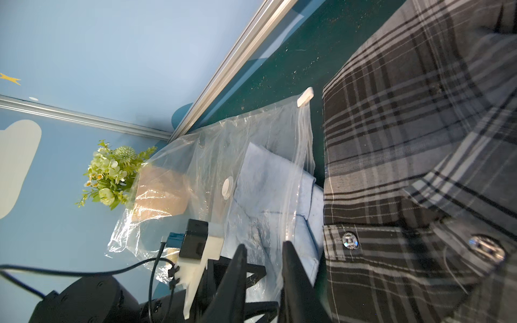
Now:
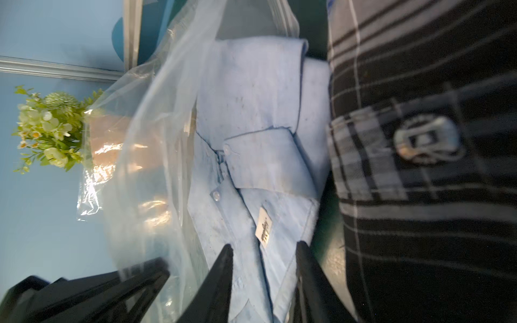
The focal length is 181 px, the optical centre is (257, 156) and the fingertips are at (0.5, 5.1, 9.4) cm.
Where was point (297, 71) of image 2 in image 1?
[310, 191]
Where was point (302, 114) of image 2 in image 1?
[311, 212]
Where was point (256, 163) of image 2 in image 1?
[282, 232]
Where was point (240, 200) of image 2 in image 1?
[266, 256]
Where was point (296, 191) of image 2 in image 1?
[306, 254]
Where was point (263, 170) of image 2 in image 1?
[287, 238]
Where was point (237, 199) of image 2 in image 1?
[263, 254]
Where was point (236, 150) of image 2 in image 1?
[268, 221]
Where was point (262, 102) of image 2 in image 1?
[289, 197]
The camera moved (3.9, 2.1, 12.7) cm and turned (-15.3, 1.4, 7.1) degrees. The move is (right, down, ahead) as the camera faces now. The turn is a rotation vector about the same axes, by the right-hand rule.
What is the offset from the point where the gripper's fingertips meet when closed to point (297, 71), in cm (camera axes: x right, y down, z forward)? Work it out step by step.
Match in image 1: (310, 191)
Lens distortion: small, but non-square pixels can throw off triangulation
Depth by eye ≈ 11.2 cm
Right of the camera ≈ 2.5 cm
Down from the camera ≈ -4.9 cm
Offset = (right, down, depth) - fingertips = (2.5, -4.9, 11.2) - (0.5, 5.1, 9.4) = (2.0, -10.0, 1.8) cm
Between the fingers? no
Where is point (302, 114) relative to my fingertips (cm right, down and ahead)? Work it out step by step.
Match in image 1: (311, 212)
Lens distortion: small, but non-square pixels can throw off triangulation
Depth by eye ≈ 11.7 cm
Right of the camera ≈ 2.9 cm
Down from the camera ≈ -2.5 cm
Offset = (right, down, depth) - fingertips = (2.9, -2.5, 11.7) - (0.5, 5.1, 9.4) = (2.4, -7.6, 2.3) cm
Between the fingers? no
